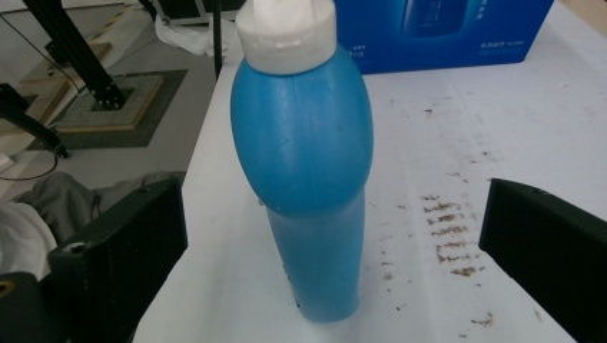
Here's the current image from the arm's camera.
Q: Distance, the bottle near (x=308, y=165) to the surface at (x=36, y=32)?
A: Approx. 296.1cm.
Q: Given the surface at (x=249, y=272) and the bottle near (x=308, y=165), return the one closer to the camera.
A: The bottle near (x=308, y=165).
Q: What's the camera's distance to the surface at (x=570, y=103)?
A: Approx. 32.2cm.
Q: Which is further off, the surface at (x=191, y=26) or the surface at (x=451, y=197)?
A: The surface at (x=191, y=26).
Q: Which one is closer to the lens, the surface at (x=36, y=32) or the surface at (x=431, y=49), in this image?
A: The surface at (x=431, y=49).
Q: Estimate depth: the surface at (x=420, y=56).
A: Approx. 37.3cm.
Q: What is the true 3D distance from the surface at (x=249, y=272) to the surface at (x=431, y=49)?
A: Approx. 32.0cm.
